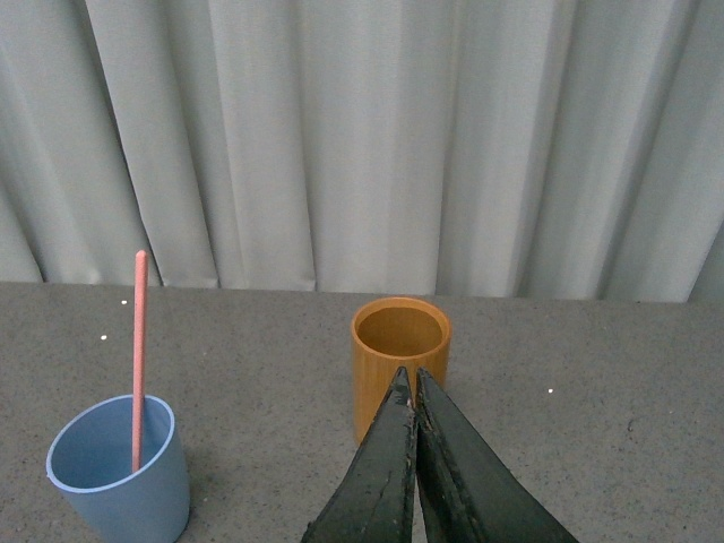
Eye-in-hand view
Say which is nearer to the lens: the blue cup located at (x=117, y=470) or the surface at (x=272, y=239).
Answer:
blue cup located at (x=117, y=470)
Which is more close to camera, the surface at (x=585, y=259) or the chopstick located at (x=138, y=352)?
Answer:
chopstick located at (x=138, y=352)
What's the depth to the surface at (x=229, y=240) (cm)? Leave out the unit.
Answer:
61.9
Does the surface at (x=527, y=70) sit beyond the 78 cm mark from the camera? True or false?
Answer:
false
Say the depth of the surface at (x=330, y=391). Use cm. Leave out the unit.
Answer:
47.3
Please tell me the depth of the surface at (x=177, y=240) as seen from the camera. Use cm. Leave out the unit.
Answer:
60.0
